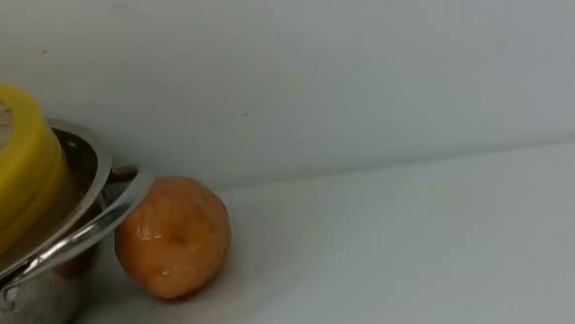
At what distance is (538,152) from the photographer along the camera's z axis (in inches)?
21.83

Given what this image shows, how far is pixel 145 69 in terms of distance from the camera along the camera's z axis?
584 millimetres

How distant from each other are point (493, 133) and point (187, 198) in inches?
8.56

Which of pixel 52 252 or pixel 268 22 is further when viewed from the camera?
pixel 268 22

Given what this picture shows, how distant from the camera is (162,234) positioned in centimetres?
46.1

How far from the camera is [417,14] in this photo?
54.5 centimetres

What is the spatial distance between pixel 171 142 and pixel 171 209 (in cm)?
14.6

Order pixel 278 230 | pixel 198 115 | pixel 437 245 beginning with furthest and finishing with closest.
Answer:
pixel 198 115
pixel 278 230
pixel 437 245

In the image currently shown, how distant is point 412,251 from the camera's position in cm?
48.1

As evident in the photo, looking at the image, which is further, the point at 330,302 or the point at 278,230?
the point at 278,230

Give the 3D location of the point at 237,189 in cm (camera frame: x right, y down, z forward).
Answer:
(-3.4, 1.9, 60.6)

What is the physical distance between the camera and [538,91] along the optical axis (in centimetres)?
56.0

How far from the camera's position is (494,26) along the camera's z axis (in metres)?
0.54

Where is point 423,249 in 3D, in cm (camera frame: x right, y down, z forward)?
(7.6, 4.8, 48.3)

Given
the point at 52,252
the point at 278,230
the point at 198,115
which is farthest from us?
the point at 198,115

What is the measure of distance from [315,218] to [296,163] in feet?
0.24

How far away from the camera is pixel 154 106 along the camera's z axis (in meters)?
0.60

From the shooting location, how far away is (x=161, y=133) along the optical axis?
1.988 ft

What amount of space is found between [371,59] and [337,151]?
0.229 ft

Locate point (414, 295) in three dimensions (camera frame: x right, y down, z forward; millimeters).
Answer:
(65, 68, 444)

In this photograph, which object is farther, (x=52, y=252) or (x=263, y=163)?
(x=263, y=163)

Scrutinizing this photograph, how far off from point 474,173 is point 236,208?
0.16 m

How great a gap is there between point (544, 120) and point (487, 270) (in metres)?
0.16
